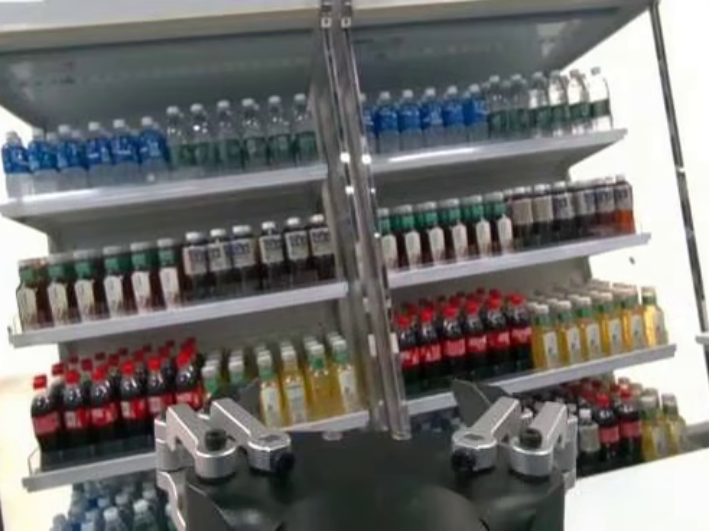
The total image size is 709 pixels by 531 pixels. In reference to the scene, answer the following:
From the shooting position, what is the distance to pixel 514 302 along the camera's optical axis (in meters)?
1.443

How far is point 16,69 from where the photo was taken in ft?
3.986

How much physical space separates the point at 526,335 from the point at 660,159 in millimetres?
1328

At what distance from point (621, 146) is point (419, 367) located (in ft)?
4.864

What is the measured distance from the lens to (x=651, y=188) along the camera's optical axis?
7.106ft

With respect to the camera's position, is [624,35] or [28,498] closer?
[28,498]

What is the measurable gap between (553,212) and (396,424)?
81.1cm

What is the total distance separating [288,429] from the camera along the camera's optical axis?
48.51 inches

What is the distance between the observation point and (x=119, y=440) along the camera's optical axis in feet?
3.904

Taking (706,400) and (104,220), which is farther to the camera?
(706,400)

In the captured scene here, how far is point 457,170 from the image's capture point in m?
1.638

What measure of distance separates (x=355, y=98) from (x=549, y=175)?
97.4 centimetres

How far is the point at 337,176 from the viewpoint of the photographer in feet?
4.193

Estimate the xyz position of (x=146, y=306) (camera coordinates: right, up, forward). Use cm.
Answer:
(-55.4, -11.0, 123.7)

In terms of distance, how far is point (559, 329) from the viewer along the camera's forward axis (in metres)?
1.446

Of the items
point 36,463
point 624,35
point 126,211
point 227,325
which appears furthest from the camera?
point 624,35

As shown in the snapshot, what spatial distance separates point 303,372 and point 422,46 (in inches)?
42.43

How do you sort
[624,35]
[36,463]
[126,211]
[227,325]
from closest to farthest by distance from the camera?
[36,463] < [126,211] < [227,325] < [624,35]

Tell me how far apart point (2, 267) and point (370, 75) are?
1.458 meters

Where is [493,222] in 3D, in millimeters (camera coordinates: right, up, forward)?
(415, 127, 1458)

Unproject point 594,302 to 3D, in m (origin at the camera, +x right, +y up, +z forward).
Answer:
(0.729, -0.113, 1.487)

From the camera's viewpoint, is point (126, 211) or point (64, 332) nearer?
point (64, 332)

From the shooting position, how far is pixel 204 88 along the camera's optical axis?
148.6cm
